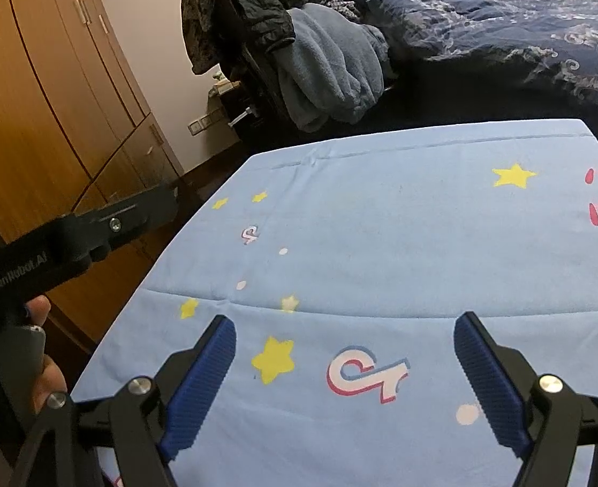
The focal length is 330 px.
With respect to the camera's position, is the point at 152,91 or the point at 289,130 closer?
the point at 289,130

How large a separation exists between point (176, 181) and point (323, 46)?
1280mm

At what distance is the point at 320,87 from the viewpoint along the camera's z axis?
2.451 feet

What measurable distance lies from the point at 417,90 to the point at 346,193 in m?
0.650

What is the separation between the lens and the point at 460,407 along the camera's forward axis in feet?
0.517

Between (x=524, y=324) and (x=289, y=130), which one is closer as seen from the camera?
(x=524, y=324)

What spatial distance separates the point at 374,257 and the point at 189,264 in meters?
0.235

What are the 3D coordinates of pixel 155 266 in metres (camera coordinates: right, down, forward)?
(-0.206, 0.033, 0.439)

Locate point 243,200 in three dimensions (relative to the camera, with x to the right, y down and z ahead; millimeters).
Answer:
(-81, -61, 475)

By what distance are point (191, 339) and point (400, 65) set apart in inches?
35.22

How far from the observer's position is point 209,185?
2187 millimetres

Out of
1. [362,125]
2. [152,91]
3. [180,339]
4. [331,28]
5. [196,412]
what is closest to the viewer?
[196,412]

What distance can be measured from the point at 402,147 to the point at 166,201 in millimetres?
351

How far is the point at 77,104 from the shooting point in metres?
0.698

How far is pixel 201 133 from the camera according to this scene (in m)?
2.135

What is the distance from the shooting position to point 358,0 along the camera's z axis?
2.666 ft

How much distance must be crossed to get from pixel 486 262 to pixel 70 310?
0.503m

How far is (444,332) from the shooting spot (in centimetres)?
19.9

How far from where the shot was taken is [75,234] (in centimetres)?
8.8

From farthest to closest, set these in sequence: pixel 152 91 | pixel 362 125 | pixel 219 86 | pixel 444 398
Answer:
1. pixel 152 91
2. pixel 219 86
3. pixel 362 125
4. pixel 444 398

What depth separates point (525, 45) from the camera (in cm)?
46.1

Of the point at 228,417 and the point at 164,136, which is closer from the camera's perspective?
the point at 228,417

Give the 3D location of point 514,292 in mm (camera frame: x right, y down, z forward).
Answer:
(150, 37, 194)
